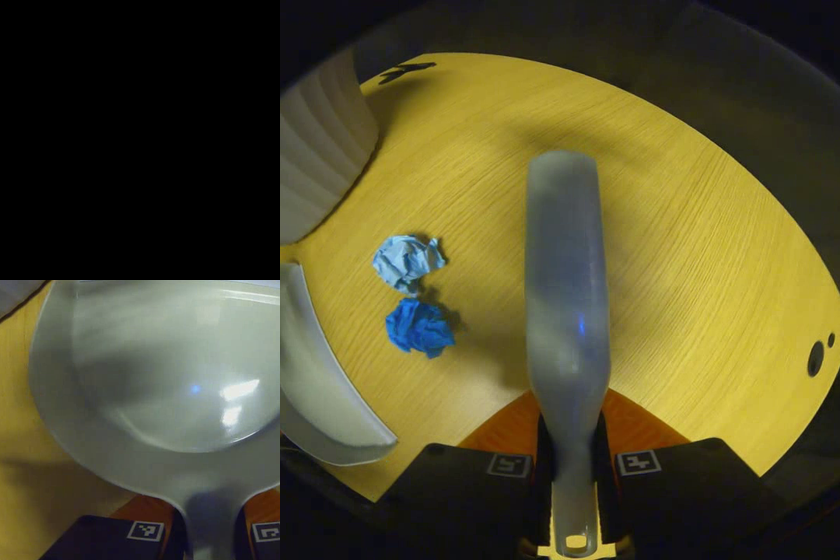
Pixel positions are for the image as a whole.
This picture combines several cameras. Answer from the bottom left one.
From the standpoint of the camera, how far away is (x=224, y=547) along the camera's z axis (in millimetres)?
92

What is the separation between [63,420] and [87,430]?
0.02 meters

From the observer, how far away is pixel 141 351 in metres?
0.14

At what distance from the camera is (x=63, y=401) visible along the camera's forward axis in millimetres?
132

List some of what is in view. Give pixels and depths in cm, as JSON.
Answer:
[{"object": "grey dustpan", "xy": [191, 363], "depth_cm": 13.3}]

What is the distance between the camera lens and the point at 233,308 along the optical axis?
4.66 inches

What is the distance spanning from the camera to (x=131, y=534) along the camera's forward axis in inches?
3.08

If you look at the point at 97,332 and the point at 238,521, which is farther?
the point at 97,332

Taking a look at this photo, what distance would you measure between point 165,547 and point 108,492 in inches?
3.97

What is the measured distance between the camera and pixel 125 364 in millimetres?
140

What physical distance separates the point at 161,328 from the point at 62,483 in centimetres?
15.4

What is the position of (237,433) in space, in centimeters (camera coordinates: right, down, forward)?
(6.2, 1.1, 13.4)

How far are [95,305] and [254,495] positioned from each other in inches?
6.45

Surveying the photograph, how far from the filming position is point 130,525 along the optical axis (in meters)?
0.09

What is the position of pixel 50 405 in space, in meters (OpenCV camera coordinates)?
(-0.053, -0.008, 0.123)

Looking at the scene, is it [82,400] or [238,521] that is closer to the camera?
[238,521]

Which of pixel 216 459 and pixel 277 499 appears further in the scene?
pixel 216 459

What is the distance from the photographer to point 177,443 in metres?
0.14
